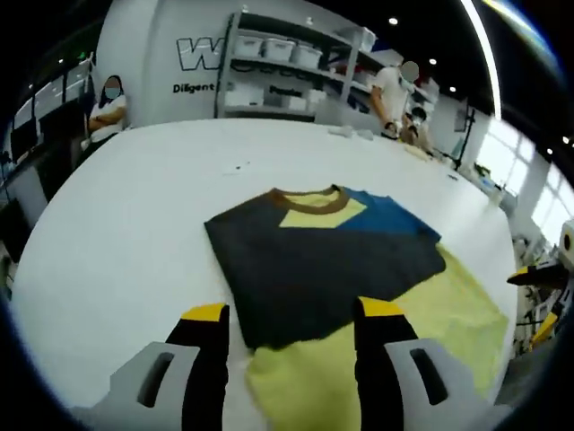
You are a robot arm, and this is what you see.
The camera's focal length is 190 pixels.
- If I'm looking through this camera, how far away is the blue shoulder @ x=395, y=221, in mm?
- Approximately 286mm.
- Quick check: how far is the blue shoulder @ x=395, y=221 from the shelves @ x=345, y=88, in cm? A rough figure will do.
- Approximately 244cm.
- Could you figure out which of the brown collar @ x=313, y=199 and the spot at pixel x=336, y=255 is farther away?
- The brown collar @ x=313, y=199.
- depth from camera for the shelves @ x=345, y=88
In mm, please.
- Approximately 2007mm.
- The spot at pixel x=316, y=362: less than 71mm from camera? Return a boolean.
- False
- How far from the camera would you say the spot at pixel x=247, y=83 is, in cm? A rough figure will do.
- Approximately 202cm.
